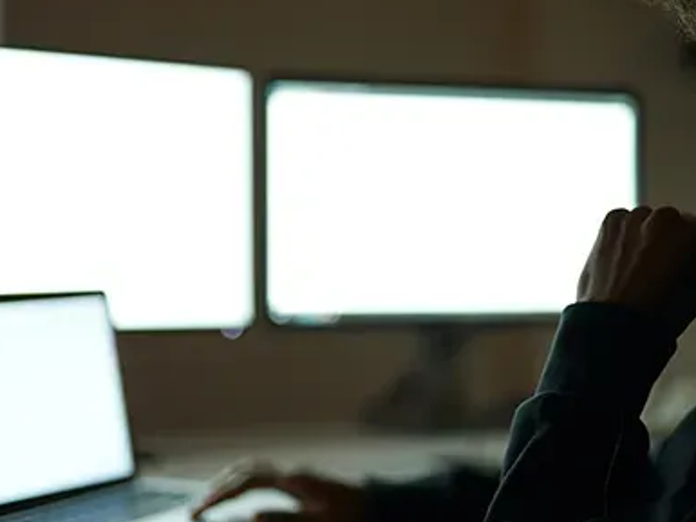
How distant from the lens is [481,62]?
2.10 metres

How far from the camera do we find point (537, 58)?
213 centimetres

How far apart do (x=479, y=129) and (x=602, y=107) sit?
0.20m

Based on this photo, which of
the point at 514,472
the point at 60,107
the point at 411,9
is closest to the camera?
the point at 514,472

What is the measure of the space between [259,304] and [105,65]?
1.17ft

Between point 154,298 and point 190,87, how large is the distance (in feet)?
0.88

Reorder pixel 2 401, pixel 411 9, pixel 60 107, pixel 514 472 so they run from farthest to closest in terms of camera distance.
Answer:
pixel 411 9 > pixel 60 107 > pixel 2 401 > pixel 514 472

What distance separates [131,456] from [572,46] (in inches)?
41.7

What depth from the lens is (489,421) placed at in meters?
1.84

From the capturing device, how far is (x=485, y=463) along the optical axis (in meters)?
1.32

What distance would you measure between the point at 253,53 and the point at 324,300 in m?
0.44

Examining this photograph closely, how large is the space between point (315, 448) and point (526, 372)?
0.55m

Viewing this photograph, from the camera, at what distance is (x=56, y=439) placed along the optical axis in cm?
135

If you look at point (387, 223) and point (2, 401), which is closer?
point (2, 401)

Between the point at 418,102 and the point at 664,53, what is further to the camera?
the point at 664,53

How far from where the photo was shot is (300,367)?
1.96 m

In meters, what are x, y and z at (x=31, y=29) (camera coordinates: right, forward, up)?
(-0.43, 1.78, 0.32)

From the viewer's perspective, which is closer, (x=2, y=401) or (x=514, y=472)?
(x=514, y=472)

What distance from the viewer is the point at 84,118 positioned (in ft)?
5.00

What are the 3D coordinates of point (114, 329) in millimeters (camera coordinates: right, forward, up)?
(-273, 1519, -81)

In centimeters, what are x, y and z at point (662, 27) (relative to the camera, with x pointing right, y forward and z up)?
(51, 208, 38)

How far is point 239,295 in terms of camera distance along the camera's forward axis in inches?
64.7

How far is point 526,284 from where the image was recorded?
5.82 feet
